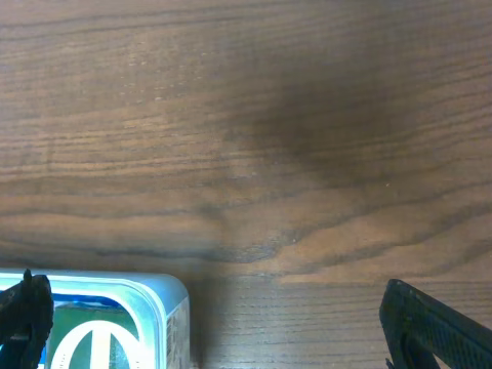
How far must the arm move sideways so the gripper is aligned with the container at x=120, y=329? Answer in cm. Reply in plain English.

Close to 5 cm to the left.

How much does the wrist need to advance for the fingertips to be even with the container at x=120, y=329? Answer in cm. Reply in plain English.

About 5 cm.

